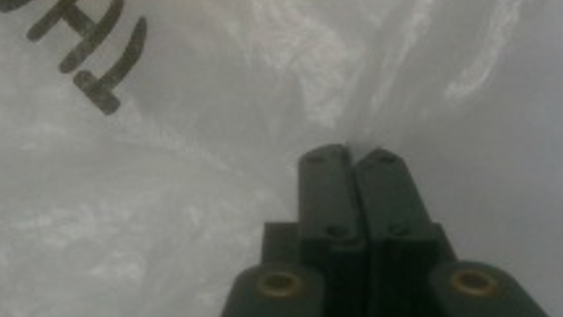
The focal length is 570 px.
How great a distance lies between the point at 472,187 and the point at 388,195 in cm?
6.4

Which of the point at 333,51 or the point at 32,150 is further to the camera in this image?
the point at 32,150

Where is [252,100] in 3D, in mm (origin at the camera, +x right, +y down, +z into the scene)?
(-8, -16, 157)

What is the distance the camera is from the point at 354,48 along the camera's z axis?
0.147 metres

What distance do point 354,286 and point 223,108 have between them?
0.092m

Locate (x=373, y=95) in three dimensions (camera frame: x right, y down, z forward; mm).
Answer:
(23, -16, 142)

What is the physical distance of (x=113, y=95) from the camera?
175 millimetres

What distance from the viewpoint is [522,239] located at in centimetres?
13.9

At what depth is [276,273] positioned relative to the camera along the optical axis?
0.240ft

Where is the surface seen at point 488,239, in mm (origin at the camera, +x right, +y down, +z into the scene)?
(51, 20, 140)

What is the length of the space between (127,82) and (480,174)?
10.6 centimetres

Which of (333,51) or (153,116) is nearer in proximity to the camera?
(333,51)

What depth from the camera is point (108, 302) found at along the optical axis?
14.3 centimetres

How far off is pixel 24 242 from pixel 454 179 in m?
0.120

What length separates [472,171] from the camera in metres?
0.148

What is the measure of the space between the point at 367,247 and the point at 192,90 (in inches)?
3.91

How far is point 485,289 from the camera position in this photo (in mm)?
69

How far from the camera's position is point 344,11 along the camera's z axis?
0.152 metres

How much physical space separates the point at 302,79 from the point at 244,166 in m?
0.028

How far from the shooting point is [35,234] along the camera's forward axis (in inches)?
6.38

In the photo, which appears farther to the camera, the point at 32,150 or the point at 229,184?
the point at 32,150
